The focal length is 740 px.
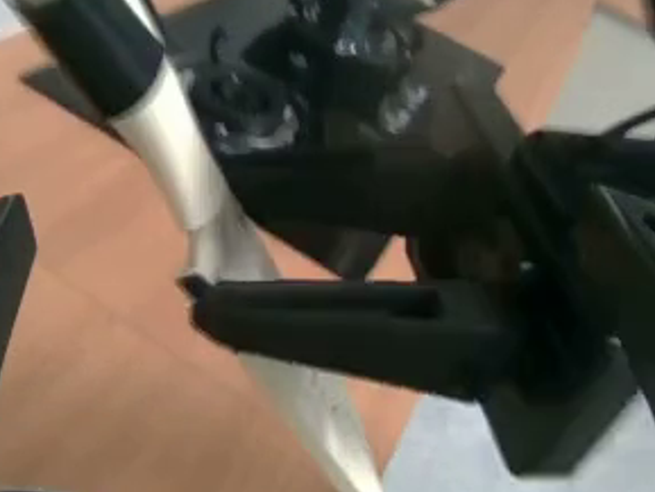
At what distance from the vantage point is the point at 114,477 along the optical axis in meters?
0.47

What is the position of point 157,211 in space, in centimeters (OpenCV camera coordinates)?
(-16.0, -3.2, 67.7)

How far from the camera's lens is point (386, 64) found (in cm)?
91.4

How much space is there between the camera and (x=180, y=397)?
0.55 m

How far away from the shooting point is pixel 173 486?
0.49 metres

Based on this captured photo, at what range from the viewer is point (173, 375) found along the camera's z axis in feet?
1.83

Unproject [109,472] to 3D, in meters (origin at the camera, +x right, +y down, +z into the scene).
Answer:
(-0.145, 0.150, 0.475)

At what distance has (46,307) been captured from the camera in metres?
0.55

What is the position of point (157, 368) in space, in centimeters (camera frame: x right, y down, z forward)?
(-13.2, 9.4, 55.7)

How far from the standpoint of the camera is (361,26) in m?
0.90

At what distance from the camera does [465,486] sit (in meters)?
1.58

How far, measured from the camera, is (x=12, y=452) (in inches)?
17.87
